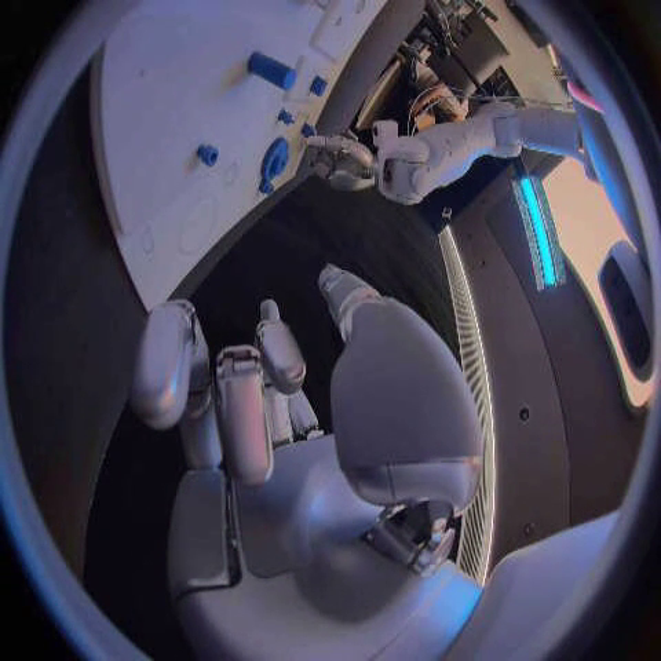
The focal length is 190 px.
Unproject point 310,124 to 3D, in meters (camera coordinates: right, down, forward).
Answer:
(-0.027, -0.314, 0.272)

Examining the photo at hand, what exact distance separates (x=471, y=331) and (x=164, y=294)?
2.031 m

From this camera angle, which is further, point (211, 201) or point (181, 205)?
point (211, 201)

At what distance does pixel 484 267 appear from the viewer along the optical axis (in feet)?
5.392

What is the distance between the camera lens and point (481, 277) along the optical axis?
1.641 m

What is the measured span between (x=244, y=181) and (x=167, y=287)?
0.492 ft

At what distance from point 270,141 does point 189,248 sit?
0.160 meters

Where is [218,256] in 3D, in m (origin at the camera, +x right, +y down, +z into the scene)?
(-0.184, -0.102, 0.282)

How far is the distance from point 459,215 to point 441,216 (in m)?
0.387

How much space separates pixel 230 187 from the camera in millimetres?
190

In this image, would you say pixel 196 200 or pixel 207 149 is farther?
pixel 196 200

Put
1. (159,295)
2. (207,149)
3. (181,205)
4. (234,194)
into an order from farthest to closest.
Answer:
(234,194) → (159,295) → (181,205) → (207,149)

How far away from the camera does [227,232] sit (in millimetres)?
270

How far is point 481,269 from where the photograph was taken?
1.679 m

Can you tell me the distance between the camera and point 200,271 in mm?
246

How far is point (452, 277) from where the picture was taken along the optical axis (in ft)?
6.445

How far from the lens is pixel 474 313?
4.972ft

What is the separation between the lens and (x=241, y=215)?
0.870 feet

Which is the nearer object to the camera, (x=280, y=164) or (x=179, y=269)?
(x=179, y=269)

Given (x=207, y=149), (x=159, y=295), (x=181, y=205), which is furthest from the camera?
(x=159, y=295)

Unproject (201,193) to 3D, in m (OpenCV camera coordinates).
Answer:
(-0.125, -0.111, 0.145)

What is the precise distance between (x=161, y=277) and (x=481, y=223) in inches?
122.85

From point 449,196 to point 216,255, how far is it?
3272mm
